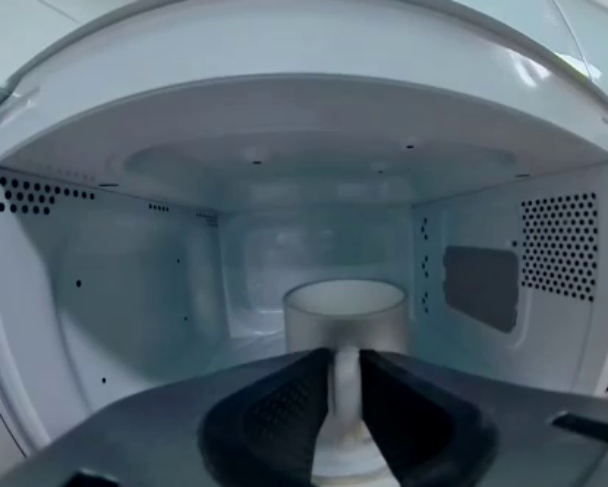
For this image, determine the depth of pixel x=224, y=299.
About 310 millimeters
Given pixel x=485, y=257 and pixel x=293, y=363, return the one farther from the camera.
Pixel x=485, y=257
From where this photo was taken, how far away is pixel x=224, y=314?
About 301 millimeters
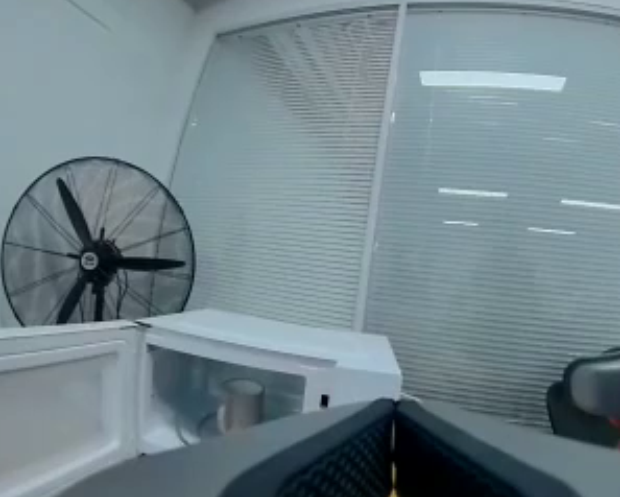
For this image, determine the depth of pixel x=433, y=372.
About 950 millimeters
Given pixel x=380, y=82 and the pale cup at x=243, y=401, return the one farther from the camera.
Pixel x=380, y=82
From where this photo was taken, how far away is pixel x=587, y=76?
About 821 millimeters
